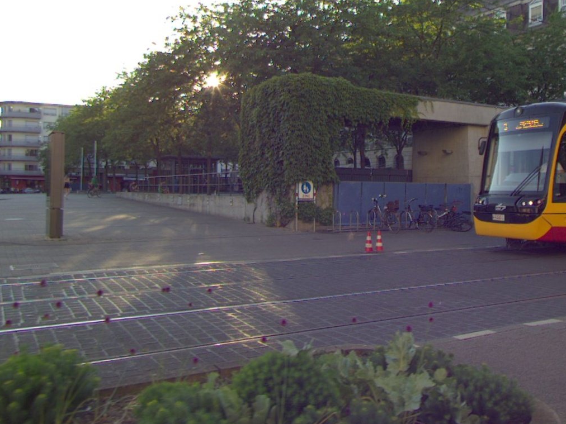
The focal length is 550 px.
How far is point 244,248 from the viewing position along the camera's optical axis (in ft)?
44.1

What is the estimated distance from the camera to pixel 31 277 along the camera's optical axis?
29.6 ft

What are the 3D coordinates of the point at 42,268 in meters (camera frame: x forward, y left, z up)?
(10.44, 4.40, -0.98)

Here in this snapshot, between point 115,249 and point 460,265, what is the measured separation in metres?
7.68

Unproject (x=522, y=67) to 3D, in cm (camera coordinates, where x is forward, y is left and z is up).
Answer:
(3099, -1397, 810)

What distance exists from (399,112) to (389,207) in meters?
4.20

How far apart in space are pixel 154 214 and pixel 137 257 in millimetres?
11627

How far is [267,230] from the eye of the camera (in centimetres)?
1727

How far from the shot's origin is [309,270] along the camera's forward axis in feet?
31.4

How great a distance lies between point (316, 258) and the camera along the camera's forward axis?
11.2m

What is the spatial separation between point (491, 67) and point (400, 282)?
2117 centimetres

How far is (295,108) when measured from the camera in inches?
703

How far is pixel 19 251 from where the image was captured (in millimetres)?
12455

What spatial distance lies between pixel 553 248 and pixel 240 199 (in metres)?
12.2

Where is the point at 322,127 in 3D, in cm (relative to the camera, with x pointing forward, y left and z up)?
(1847, -136, 276)

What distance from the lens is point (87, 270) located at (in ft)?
31.6

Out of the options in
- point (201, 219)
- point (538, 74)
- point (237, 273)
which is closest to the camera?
point (237, 273)

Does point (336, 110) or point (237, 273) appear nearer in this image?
point (237, 273)

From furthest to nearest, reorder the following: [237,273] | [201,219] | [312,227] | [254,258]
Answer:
[201,219]
[312,227]
[254,258]
[237,273]

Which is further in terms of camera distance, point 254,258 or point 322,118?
point 322,118

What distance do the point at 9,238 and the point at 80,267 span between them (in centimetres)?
493

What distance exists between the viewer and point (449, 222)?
63.6 ft

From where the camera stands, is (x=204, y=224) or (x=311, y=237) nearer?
(x=311, y=237)
